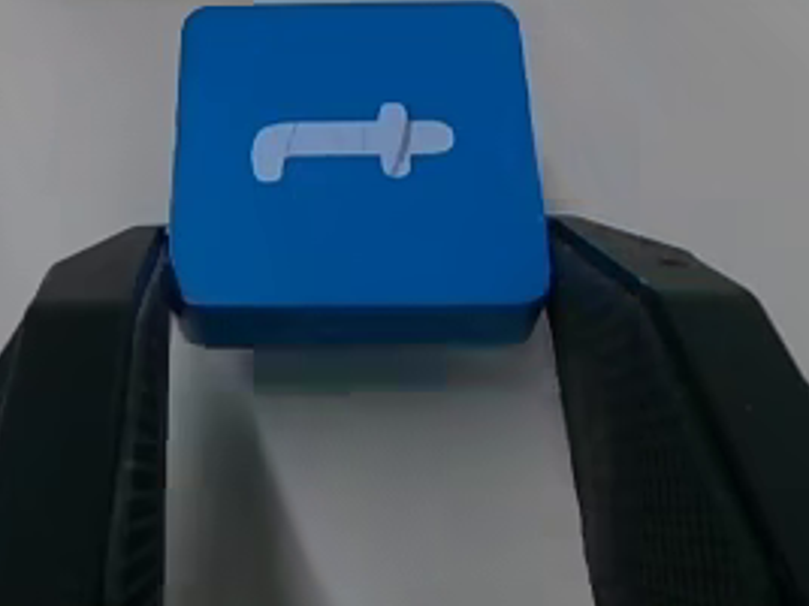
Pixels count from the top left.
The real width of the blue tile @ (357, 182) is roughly 3.0 cm.
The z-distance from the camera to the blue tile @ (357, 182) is 9.8 cm.
